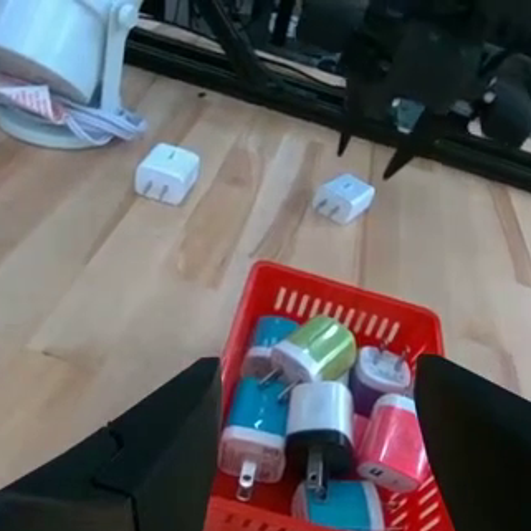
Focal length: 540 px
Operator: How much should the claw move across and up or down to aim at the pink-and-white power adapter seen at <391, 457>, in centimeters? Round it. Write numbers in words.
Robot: right four centimetres, down ten centimetres
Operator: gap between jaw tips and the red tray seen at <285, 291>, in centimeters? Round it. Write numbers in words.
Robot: twenty-one centimetres
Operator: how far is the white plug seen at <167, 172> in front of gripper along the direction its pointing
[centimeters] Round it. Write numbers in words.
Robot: thirty-three centimetres
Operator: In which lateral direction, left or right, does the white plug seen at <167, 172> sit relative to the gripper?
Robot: left
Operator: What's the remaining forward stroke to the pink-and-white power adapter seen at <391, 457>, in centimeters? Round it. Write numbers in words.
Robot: ten centimetres
